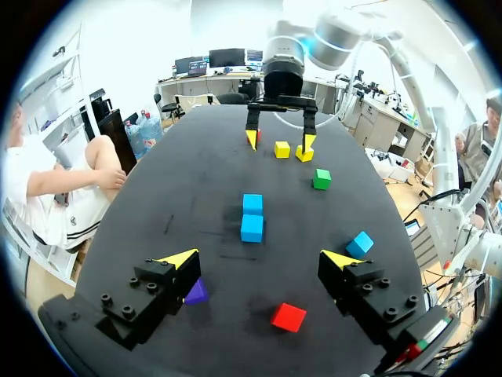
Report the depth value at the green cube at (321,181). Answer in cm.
31.7 cm
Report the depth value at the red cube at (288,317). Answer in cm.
14.6 cm
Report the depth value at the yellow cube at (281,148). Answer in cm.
38.0 cm
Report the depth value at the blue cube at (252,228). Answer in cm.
22.9 cm
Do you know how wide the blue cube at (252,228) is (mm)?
31 mm
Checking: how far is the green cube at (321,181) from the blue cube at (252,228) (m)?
0.179 m
